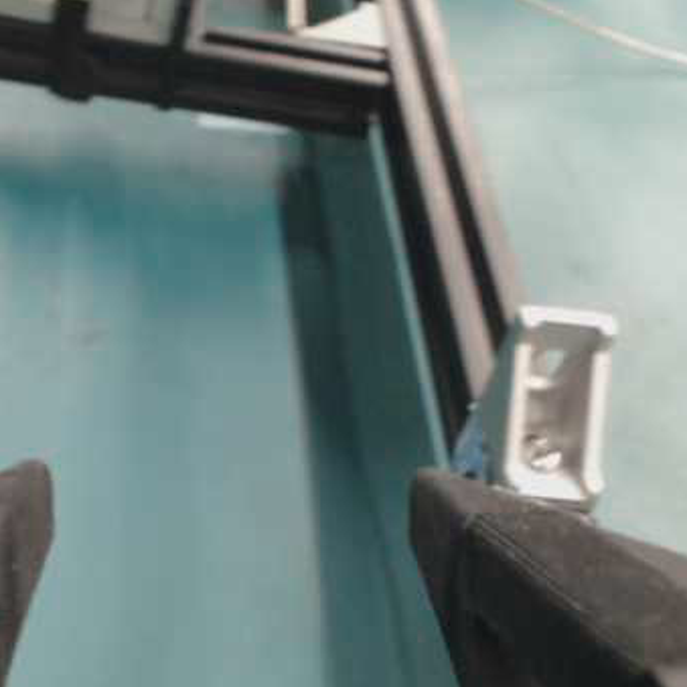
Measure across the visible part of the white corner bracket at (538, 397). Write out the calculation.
True span ≈ 2.3 cm
Endpoints: (488, 383), (605, 416)
Span in the image = √((605 - 488)² + (416 - 383)²) = 122 px
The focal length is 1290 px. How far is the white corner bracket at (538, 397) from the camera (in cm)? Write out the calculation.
Distance = focal length × true span / span in the image = 1290 × 2.3 / 122 = 24.3 cm
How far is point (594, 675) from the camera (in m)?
0.10
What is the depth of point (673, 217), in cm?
41.1
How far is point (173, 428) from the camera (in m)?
0.30
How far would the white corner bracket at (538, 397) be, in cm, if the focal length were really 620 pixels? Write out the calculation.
Distance = focal length × true span / span in the image = 620 × 2.3 / 122 = 11.7 cm
